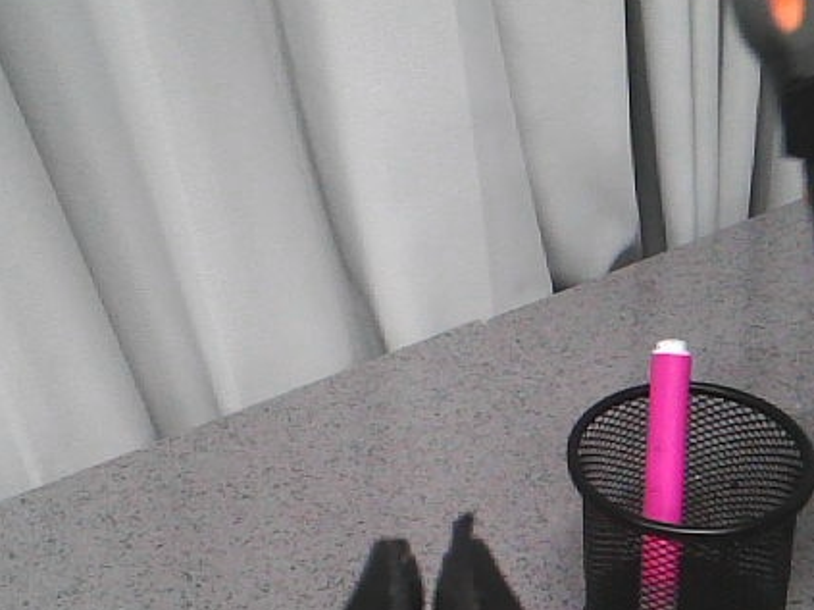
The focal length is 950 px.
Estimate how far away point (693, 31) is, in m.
0.638
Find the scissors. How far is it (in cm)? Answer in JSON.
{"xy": [813, 127], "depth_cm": 25.9}
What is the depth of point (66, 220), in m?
0.487
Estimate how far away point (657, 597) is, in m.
0.342
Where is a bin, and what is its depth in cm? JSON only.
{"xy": [693, 541], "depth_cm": 31.7}
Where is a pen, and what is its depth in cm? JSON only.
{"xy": [662, 491], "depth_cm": 34.6}
